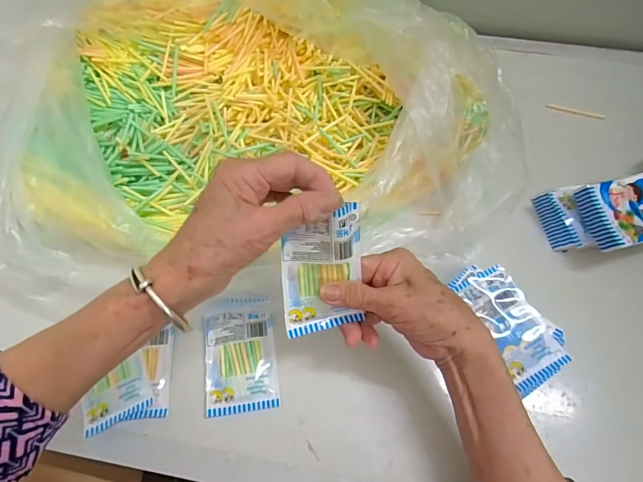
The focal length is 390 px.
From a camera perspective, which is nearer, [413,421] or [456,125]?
[413,421]

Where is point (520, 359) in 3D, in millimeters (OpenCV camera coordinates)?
(178, 106, 351)

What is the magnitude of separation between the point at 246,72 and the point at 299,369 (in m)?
0.329

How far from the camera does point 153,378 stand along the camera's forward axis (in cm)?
36.1

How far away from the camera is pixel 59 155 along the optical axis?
15.30 inches

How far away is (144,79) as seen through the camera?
450 mm

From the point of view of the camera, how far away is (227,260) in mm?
232

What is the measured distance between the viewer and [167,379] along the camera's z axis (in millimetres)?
363

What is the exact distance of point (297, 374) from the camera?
0.368 m

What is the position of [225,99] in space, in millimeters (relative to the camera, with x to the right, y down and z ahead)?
(-107, -158, 436)

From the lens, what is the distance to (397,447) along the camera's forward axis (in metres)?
0.338

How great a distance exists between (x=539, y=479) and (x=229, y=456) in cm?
23.5

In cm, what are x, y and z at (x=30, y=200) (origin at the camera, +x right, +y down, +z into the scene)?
(-28.6, -4.0, 38.5)

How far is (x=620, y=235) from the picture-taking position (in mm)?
378

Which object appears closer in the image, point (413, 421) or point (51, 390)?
point (51, 390)

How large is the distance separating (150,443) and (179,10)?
1.496ft

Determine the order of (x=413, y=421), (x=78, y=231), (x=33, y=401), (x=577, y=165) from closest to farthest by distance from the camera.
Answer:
(x=33, y=401)
(x=413, y=421)
(x=78, y=231)
(x=577, y=165)

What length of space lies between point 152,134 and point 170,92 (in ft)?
0.191

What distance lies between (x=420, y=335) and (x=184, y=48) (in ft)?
1.319

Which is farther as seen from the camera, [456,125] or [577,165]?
[577,165]

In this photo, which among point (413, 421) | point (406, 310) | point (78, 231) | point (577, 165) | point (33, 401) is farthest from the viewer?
point (577, 165)

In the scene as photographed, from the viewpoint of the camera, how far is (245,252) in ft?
0.777

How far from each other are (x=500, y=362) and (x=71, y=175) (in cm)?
41.7
